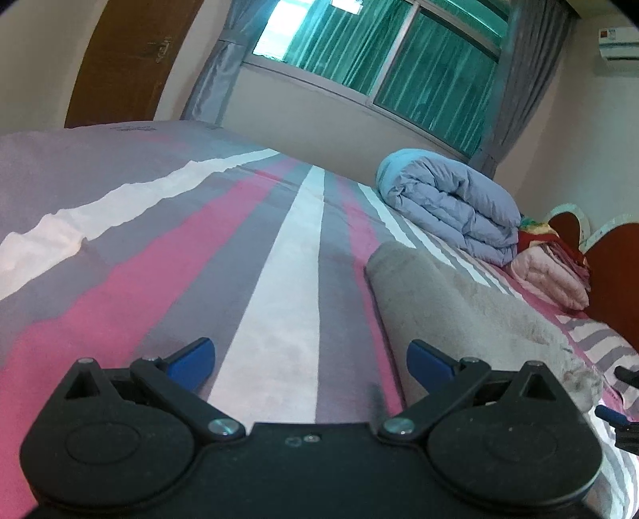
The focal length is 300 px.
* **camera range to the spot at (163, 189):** 0.3 meters.
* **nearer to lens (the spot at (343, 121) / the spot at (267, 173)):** The spot at (267, 173).
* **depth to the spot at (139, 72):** 1.3 meters.
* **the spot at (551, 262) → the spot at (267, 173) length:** 1.0 meters.
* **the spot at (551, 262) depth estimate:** 0.9 meters.
